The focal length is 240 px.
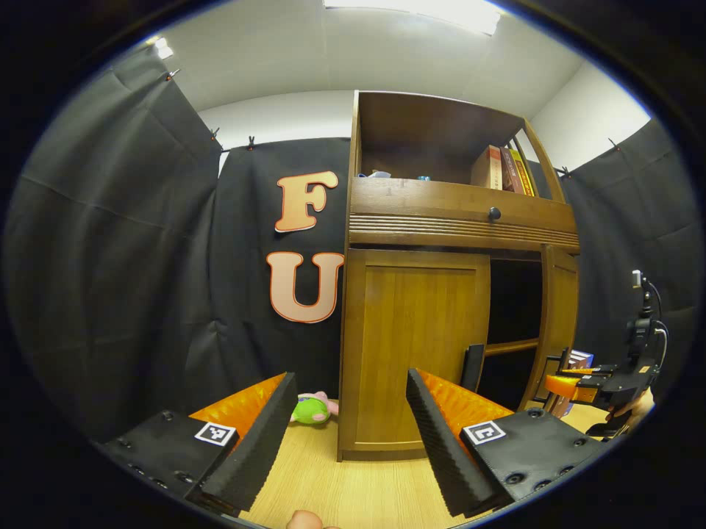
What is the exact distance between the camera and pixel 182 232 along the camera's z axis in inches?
29.46

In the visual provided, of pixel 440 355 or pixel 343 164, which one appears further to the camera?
pixel 343 164

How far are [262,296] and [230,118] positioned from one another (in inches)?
64.68

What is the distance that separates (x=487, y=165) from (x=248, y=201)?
1.07 m

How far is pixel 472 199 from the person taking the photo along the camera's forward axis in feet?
1.42

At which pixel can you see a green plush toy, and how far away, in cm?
(310, 408), 61.3 cm

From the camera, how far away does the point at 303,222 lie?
1014mm

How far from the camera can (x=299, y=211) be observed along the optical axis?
1026 mm

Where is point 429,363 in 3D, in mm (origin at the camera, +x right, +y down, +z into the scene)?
(147, 215, 399)

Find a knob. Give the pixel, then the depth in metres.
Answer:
[494,214], 0.400 metres

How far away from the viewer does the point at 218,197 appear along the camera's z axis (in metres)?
1.00

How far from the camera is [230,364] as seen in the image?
85.8 centimetres

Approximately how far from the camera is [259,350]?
3.258 feet

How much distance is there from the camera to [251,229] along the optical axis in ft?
3.41

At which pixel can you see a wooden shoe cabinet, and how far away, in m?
[460,220], 0.424 m

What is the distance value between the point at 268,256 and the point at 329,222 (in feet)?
1.07

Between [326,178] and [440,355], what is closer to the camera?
[440,355]

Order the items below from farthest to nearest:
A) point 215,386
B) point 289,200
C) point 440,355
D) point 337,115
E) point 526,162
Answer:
point 337,115
point 289,200
point 215,386
point 526,162
point 440,355

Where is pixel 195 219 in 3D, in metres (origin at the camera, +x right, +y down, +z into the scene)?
(-0.677, -0.225, 0.832)

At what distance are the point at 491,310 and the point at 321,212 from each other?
82.8 centimetres

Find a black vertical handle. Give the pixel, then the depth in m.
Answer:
[473, 367], 0.360 m
